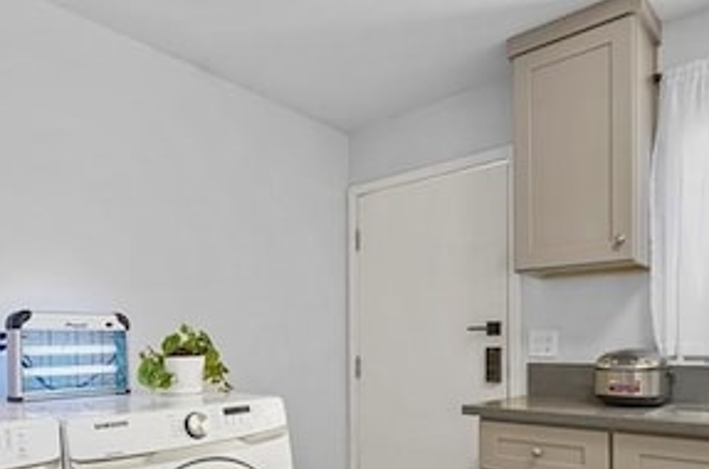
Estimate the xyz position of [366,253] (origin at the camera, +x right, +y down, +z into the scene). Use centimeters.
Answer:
(5, 14, 319)

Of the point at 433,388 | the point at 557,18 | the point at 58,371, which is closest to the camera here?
the point at 58,371

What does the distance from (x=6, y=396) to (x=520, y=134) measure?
6.87 feet

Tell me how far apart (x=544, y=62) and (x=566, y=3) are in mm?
206

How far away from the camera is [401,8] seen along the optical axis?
7.44ft

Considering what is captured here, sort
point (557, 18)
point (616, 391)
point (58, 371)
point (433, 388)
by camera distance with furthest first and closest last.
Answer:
point (433, 388)
point (557, 18)
point (616, 391)
point (58, 371)

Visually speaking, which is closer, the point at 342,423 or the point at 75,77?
the point at 75,77

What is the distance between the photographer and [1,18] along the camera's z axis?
6.40 feet

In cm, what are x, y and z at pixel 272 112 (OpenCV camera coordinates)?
(-44, -58, 296)

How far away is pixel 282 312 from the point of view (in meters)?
2.82

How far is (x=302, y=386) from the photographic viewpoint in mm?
2847

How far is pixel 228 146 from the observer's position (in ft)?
8.84

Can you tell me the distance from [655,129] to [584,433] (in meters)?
1.19

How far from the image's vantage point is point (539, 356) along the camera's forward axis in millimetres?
2517

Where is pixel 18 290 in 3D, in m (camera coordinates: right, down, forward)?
(-1.17, 0.20, 1.84)

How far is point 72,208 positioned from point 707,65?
2350 millimetres

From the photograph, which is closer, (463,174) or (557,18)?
(557,18)

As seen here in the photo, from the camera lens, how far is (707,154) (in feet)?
7.15

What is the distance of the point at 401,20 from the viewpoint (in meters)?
2.35

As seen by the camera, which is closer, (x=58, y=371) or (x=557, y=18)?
(x=58, y=371)

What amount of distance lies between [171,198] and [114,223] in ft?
0.97

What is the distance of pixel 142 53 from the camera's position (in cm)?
238

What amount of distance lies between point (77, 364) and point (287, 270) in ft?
4.20
